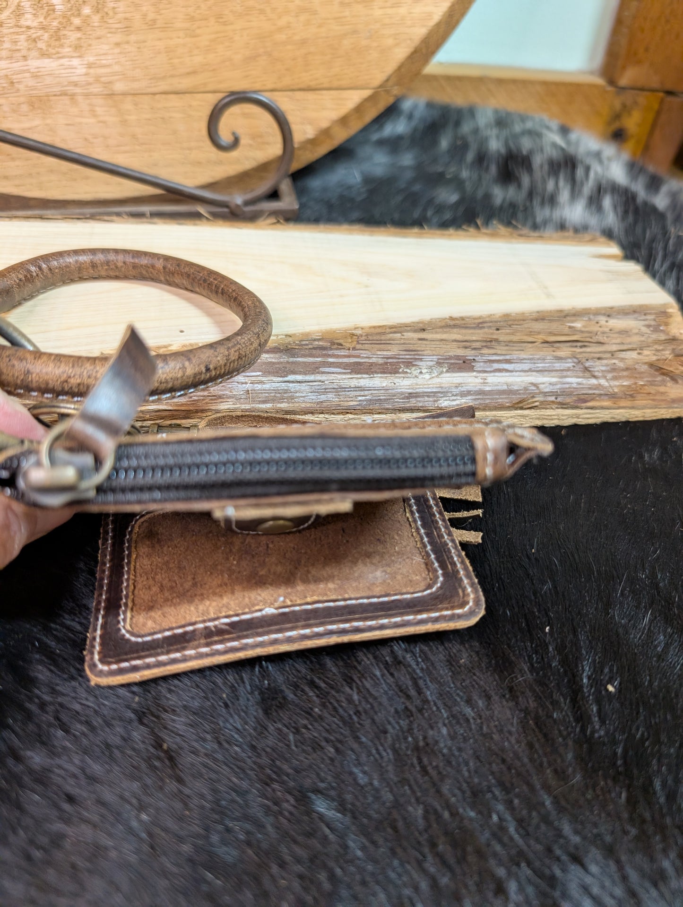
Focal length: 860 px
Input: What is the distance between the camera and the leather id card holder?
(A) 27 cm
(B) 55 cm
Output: (A)
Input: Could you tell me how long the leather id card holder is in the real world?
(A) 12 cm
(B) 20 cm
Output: (A)
